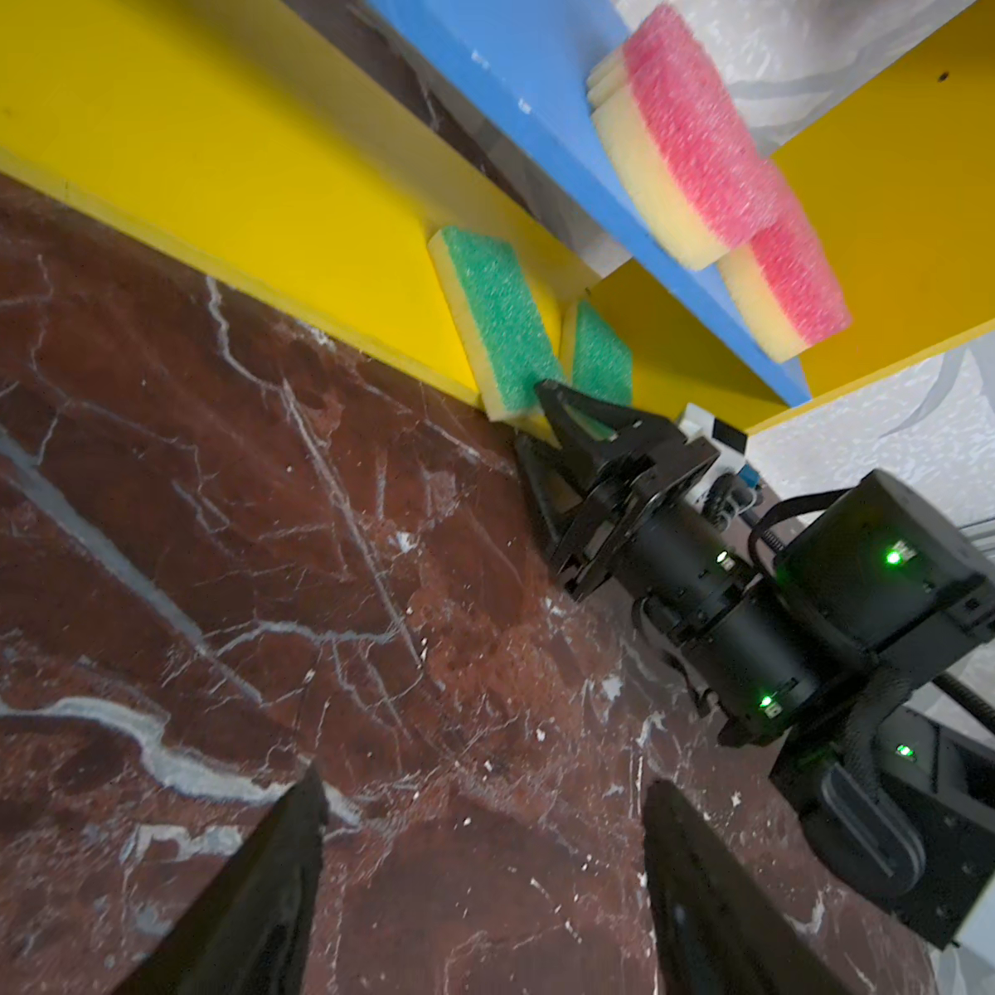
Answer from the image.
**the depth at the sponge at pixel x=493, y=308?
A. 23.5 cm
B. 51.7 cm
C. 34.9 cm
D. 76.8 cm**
C

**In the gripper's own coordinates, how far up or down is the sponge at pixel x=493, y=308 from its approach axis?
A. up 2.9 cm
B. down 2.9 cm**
A

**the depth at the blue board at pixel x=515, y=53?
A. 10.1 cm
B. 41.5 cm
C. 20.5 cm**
C

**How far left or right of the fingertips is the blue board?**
right 1.6 cm

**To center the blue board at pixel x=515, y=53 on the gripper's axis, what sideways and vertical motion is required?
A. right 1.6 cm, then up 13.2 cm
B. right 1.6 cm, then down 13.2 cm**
A

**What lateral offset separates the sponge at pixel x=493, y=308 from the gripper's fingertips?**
right 1.3 cm

